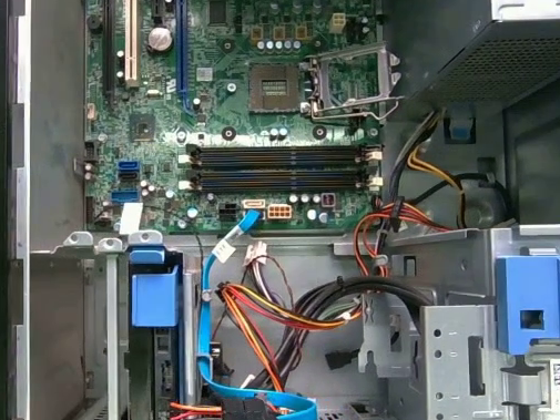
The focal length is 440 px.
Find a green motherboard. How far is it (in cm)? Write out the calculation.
Position in the image: (210, 127)
Edge pixels: (87, 104), (340, 104)
Apparent size = 340 - 87 = 253 px
Real size ≈ 21.1 cm
Distance = focal length × real size / apparent size = 440 × 21.1 / 253 = 36.7 cm
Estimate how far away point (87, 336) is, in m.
0.374
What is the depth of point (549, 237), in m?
0.210
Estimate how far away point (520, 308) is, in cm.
20.2
